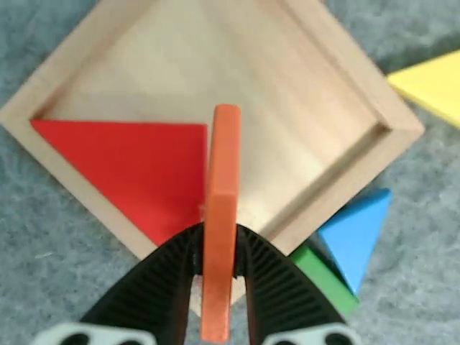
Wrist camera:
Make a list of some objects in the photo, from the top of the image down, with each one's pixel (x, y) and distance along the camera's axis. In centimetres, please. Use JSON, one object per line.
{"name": "yellow triangle block", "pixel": [434, 84], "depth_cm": 12.7}
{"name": "wooden tray", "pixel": [320, 121], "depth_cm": 13.4}
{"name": "red triangle block", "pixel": [154, 173], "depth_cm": 12.9}
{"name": "blue triangle block", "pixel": [351, 236], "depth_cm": 13.5}
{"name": "green block", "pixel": [342, 299], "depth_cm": 14.0}

